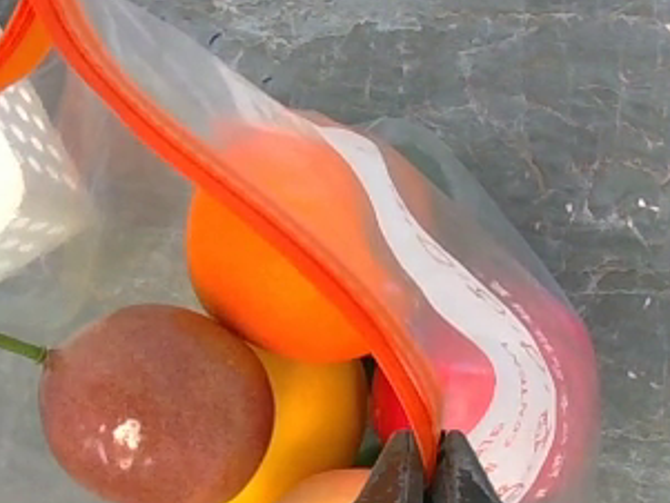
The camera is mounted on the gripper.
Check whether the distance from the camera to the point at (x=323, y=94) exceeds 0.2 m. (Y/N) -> Y
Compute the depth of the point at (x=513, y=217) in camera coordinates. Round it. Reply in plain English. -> About 0.38 m from the camera.
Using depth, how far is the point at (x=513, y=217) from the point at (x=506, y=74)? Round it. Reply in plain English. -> They're about 0.06 m apart.
